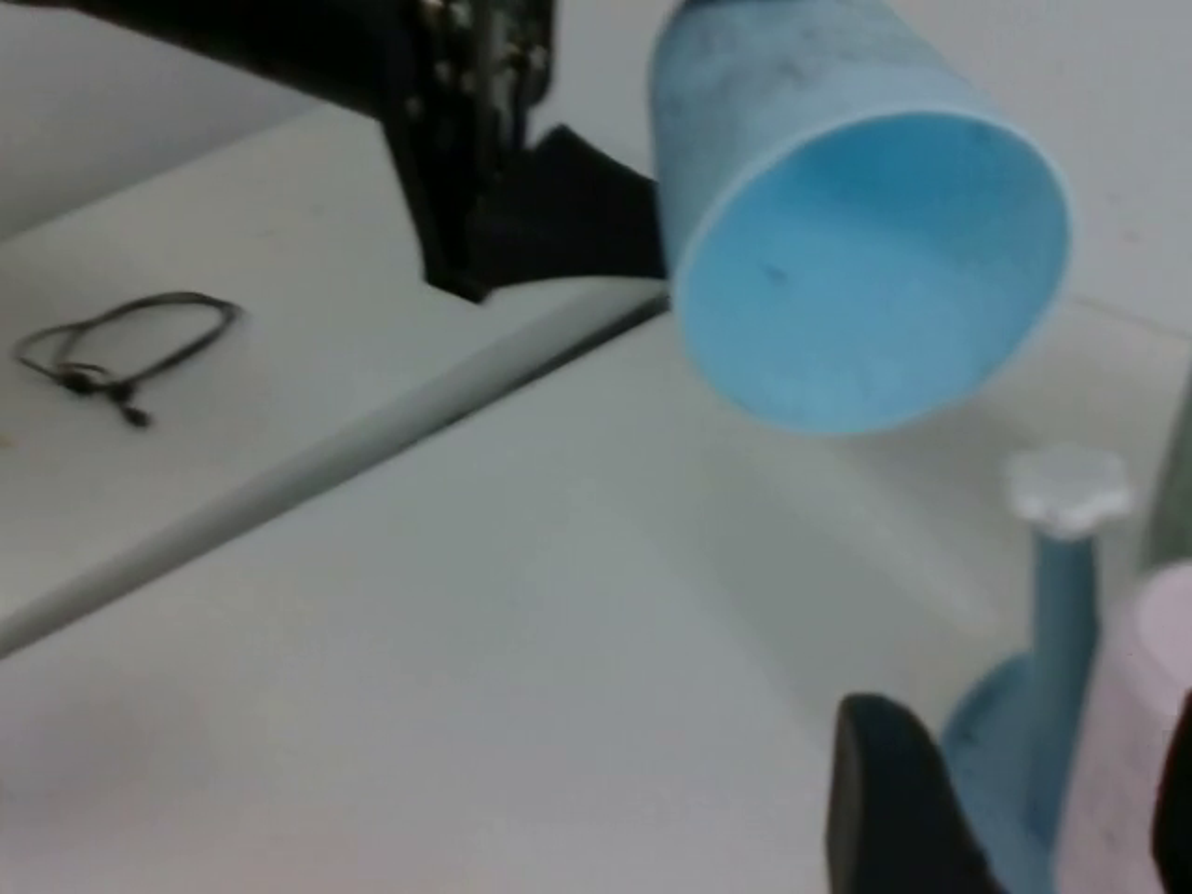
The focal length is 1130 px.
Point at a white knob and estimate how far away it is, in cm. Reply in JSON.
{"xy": [1064, 488], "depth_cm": 29.8}
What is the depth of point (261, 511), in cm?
64.6
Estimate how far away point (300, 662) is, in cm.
50.6
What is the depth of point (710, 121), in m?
0.223
